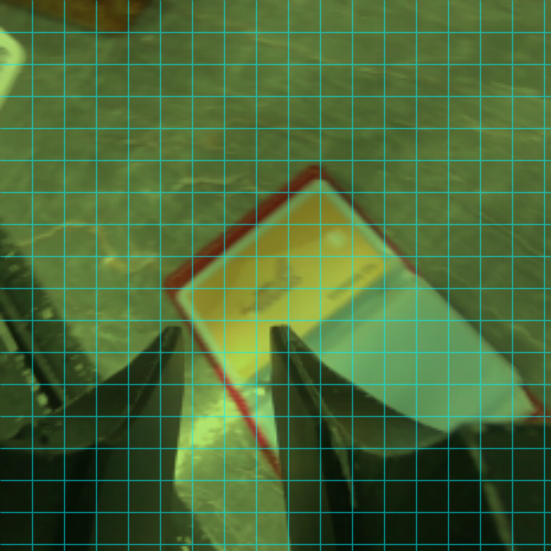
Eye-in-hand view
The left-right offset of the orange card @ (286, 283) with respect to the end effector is 3 centimetres right.
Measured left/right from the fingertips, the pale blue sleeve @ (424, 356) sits 8 centimetres right.
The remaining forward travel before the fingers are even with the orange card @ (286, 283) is 7 centimetres.
